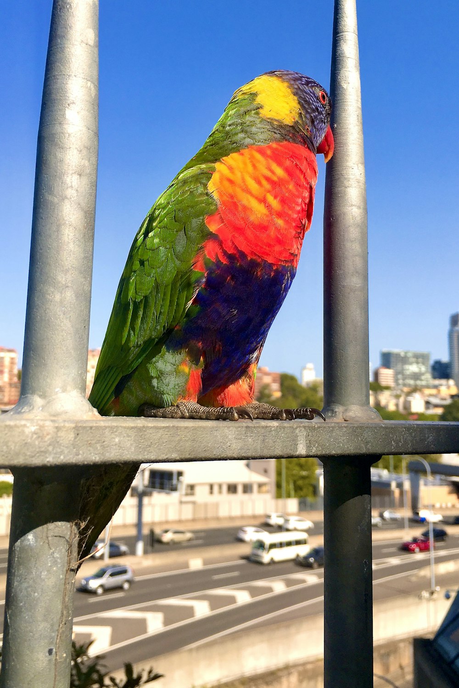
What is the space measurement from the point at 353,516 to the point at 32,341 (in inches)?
96.9

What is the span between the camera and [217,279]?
3033mm

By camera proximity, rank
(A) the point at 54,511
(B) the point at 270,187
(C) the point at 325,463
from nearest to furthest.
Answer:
(A) the point at 54,511 → (B) the point at 270,187 → (C) the point at 325,463

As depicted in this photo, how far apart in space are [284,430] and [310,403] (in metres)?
70.2

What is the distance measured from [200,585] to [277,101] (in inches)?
838

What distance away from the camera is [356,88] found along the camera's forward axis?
388 centimetres

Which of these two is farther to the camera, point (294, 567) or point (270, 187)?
point (294, 567)

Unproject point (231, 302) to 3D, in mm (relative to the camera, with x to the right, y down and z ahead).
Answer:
(13, -260, 3133)

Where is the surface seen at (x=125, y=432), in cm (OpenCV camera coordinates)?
(-43, 37, 205)

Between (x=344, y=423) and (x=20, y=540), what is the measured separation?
183cm

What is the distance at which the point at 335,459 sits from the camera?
3.54m

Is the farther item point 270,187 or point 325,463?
point 325,463

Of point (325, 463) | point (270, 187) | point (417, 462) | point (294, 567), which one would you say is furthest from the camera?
point (294, 567)

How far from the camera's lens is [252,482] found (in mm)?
34031

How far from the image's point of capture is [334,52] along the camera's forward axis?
393 centimetres

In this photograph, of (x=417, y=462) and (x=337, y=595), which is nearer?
(x=337, y=595)

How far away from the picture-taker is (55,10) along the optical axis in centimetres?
229

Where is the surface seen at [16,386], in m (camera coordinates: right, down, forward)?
(-20.40, 4.07, 47.38)

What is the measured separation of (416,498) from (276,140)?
43454 mm

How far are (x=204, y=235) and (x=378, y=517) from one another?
3985 centimetres

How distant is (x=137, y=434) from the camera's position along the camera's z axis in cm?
209

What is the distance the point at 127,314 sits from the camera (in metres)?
3.25

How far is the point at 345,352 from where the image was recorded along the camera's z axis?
12.0ft
